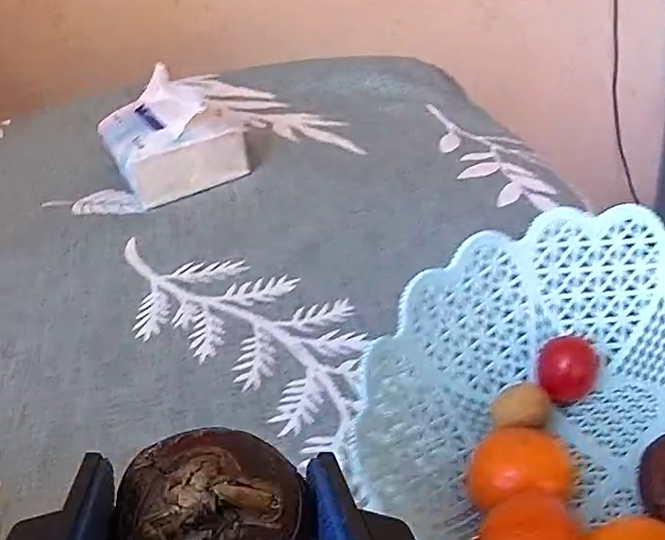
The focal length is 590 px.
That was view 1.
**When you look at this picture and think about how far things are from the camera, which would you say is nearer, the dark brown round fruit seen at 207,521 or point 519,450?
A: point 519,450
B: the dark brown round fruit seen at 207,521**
B

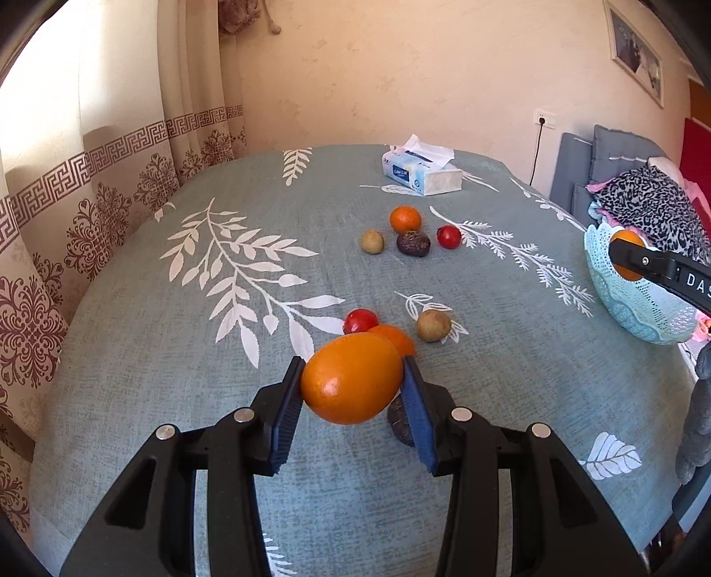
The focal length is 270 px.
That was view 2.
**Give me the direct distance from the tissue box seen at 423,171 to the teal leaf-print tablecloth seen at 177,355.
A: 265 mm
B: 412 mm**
B

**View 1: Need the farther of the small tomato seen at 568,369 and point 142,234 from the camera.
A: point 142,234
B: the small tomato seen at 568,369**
A

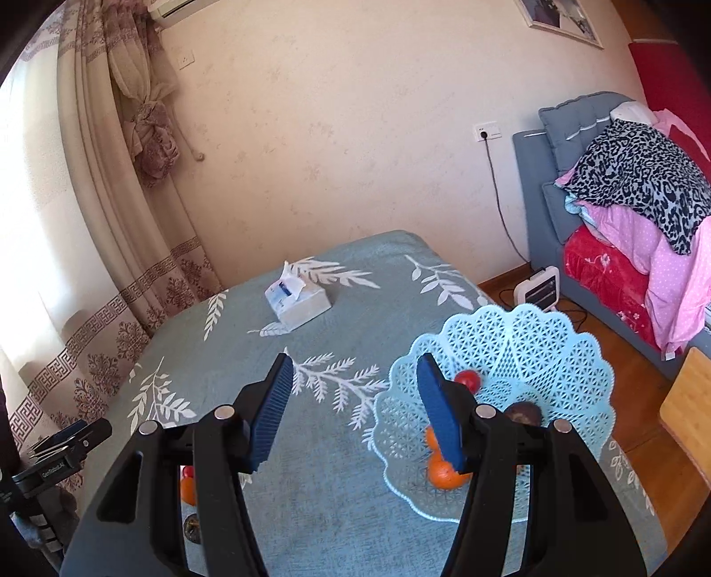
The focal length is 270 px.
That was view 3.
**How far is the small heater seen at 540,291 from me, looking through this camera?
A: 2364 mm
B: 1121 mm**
B

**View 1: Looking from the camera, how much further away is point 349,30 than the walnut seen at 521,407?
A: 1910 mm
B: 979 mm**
B

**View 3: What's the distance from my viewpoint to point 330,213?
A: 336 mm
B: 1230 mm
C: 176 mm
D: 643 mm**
B

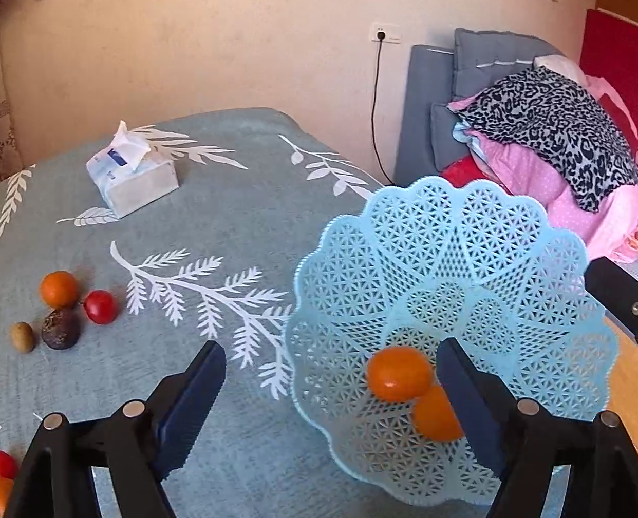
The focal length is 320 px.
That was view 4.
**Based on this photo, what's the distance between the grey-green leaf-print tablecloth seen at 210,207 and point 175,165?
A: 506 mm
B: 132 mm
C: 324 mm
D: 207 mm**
B

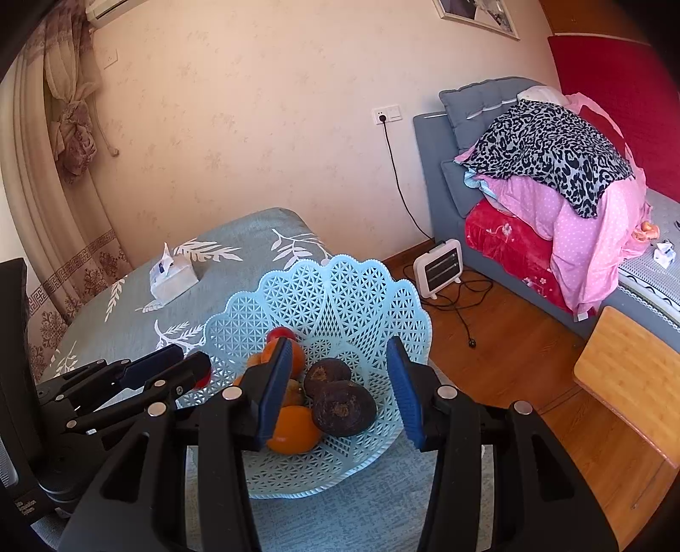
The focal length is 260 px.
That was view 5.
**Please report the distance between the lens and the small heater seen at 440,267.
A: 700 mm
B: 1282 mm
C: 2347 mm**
B

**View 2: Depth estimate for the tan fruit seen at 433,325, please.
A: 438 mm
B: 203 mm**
B

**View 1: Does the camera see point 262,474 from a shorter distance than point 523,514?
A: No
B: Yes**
B

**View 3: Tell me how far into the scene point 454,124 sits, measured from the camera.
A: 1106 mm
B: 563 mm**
A

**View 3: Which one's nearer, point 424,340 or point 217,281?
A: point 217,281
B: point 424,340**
B

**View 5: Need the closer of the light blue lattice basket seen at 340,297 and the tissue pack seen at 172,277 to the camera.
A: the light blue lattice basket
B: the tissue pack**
A

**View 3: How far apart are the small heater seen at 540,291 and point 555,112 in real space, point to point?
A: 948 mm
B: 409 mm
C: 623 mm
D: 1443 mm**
A

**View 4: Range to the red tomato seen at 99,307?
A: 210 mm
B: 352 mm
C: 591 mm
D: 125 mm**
A

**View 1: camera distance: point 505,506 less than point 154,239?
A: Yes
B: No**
A

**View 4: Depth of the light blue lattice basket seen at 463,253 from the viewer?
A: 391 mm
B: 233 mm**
B

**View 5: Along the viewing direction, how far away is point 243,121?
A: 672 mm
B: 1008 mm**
B

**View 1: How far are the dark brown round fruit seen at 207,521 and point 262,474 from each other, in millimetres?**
15 mm

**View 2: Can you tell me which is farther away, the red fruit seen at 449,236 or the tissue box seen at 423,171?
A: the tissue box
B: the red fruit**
A

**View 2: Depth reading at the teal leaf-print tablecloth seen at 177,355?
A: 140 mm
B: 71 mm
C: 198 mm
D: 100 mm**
C

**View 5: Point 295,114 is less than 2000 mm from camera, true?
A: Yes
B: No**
A

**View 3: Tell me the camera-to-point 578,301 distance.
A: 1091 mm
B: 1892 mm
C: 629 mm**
A

